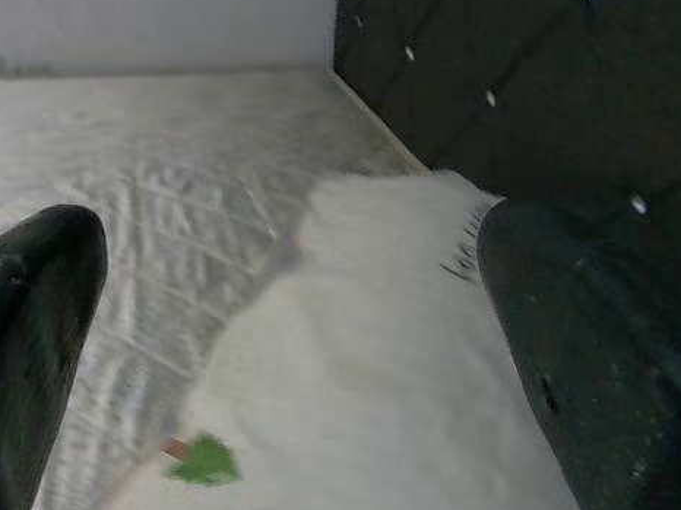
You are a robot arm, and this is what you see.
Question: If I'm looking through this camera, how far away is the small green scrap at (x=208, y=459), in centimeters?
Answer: The depth is 37.4 centimetres.

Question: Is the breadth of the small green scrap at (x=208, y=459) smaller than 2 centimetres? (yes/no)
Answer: No

